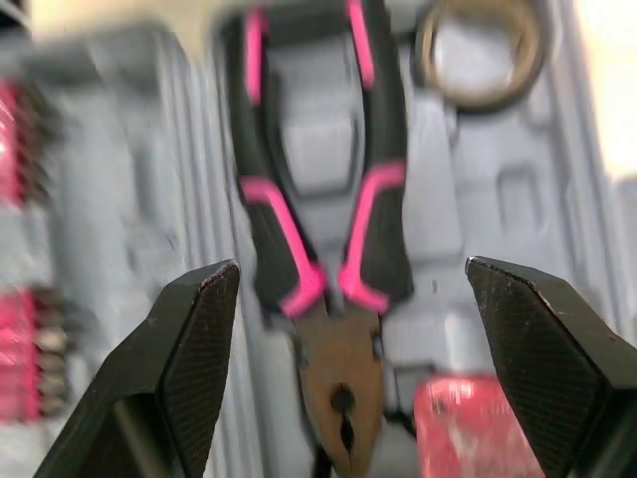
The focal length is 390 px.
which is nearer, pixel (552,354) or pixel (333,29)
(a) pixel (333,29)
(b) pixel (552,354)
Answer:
(b) pixel (552,354)
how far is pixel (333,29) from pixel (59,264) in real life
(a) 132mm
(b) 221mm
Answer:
(a) 132mm
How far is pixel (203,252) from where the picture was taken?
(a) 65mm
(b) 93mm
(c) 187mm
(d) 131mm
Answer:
(d) 131mm
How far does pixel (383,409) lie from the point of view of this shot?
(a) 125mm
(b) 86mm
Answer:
(a) 125mm
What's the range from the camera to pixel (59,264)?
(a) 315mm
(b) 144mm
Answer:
(b) 144mm
